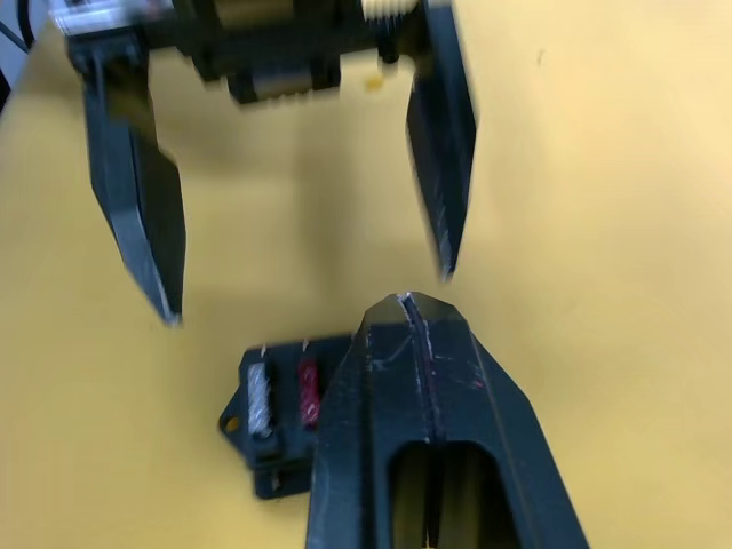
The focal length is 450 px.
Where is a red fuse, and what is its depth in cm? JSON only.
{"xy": [309, 366], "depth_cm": 15.5}
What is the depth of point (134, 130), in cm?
11.5
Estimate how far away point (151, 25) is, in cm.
11.5
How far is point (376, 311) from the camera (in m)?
0.08
